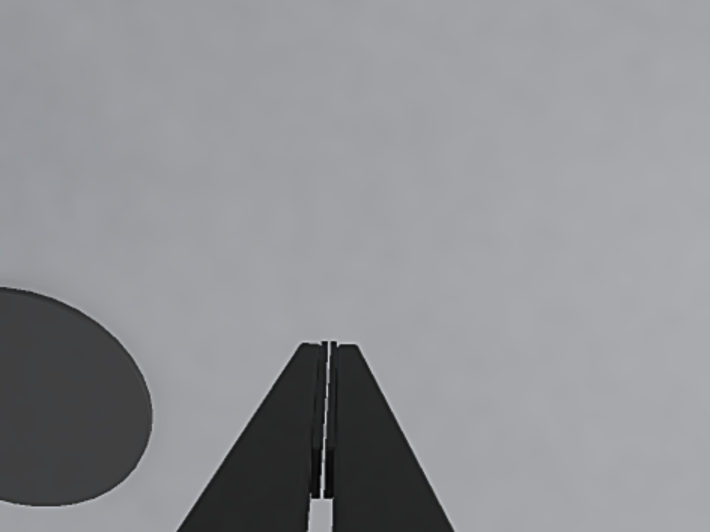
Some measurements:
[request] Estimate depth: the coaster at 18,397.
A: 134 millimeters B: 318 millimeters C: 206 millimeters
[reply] C: 206 millimeters
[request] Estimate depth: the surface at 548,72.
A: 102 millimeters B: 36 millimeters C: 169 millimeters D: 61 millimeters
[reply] C: 169 millimeters
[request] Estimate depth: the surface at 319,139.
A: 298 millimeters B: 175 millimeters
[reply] B: 175 millimeters
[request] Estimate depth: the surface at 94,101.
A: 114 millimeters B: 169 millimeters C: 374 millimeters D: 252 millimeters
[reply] B: 169 millimeters
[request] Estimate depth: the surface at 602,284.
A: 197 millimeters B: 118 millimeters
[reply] A: 197 millimeters
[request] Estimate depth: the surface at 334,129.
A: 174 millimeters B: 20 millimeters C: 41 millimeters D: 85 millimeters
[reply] A: 174 millimeters
